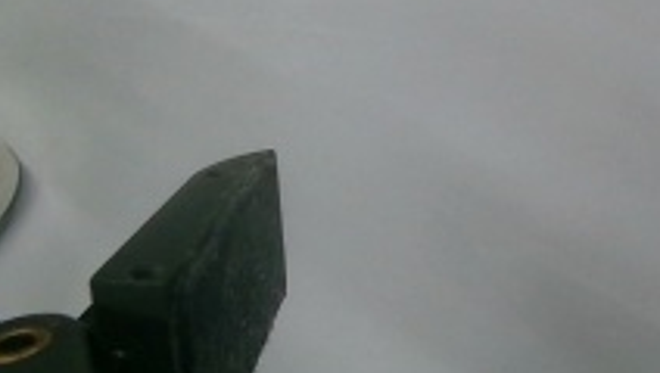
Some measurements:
what is distance of the surface at (580, 231) to the camera
Answer in mm.
approx. 136 mm
What's the depth of the surface at (602, 13) in this frame? Answer in mm.
approx. 160 mm
Give the depth of the surface at (197, 41) relative to the camera. Answer in mm.
approx. 197 mm
distance camera the surface at (300, 175)
Answer in mm.
approx. 166 mm
From the camera, how far is the surface at (157, 128)? Answer in mm.
approx. 186 mm
Work out whether the surface at (617, 244) or the surface at (150, 41) is the more distant one.
the surface at (150, 41)
Using depth, how far is the surface at (197, 41) from the surface at (580, 231)? Answer in mm.
approx. 119 mm
